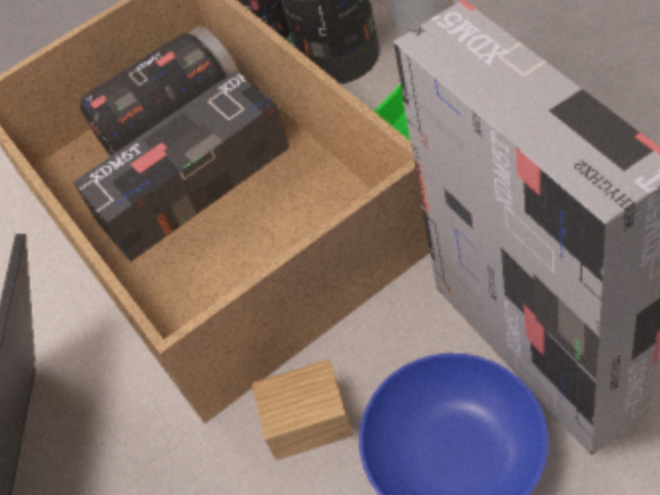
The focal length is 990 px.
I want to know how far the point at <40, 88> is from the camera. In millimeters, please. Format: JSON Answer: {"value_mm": 973}
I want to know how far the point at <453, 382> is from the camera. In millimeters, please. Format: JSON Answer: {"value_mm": 789}
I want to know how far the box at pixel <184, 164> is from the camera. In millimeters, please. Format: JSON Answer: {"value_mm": 902}
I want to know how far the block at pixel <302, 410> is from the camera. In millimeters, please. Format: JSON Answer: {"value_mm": 769}
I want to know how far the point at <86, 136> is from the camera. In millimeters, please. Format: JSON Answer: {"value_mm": 1039}
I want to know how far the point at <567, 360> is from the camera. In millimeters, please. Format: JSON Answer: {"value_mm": 680}
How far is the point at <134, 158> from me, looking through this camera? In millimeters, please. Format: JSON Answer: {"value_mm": 918}
